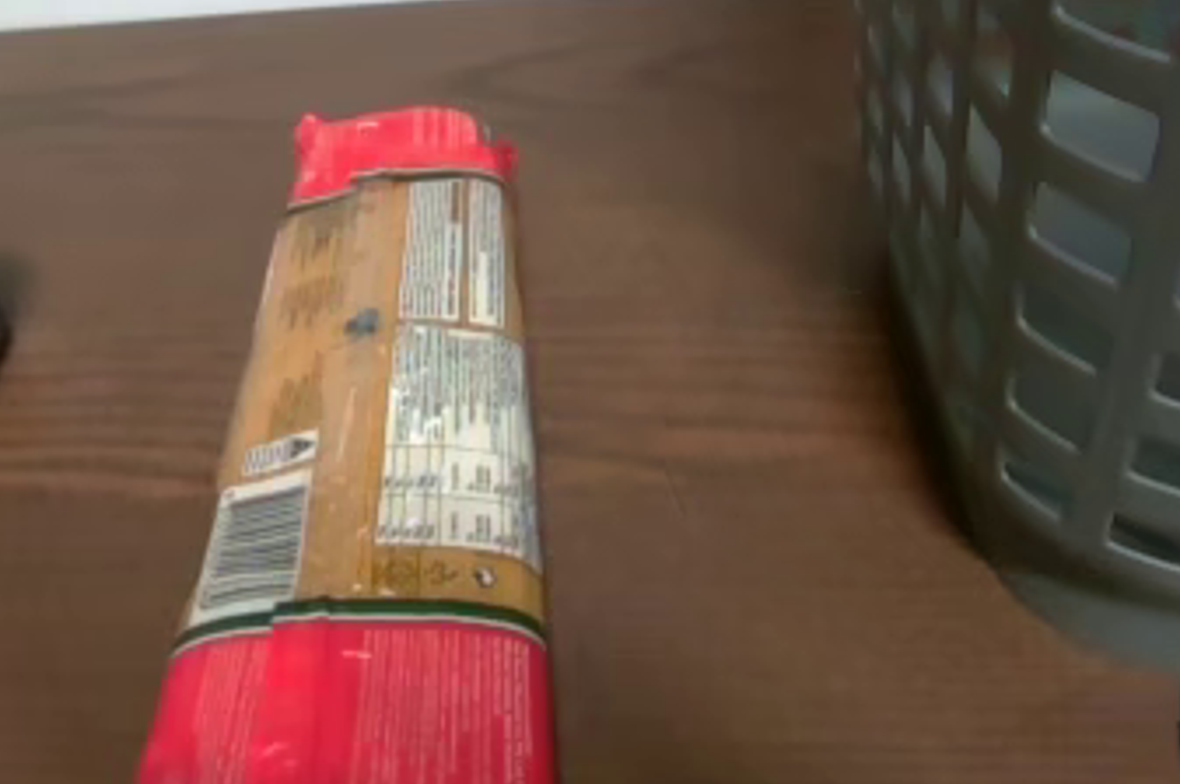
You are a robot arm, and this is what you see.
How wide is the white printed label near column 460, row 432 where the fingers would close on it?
Around 41 mm across.
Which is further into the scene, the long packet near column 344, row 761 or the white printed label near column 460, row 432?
The white printed label, by depth.
